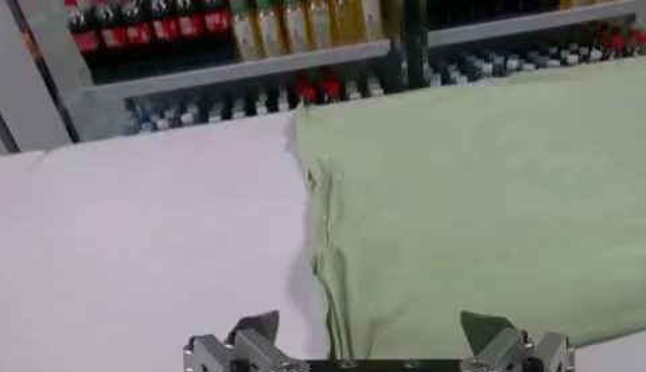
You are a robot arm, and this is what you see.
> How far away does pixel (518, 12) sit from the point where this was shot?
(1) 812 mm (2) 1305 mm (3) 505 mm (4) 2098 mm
2
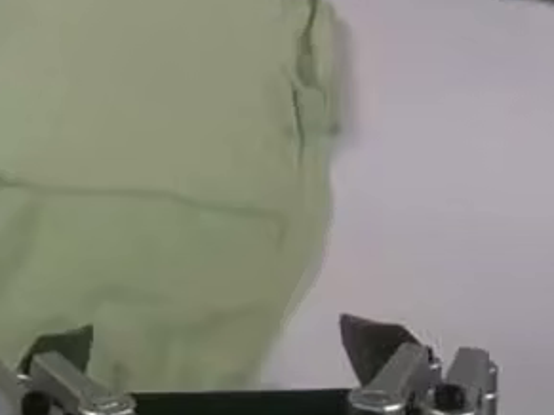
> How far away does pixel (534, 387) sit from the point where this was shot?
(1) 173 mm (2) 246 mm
2
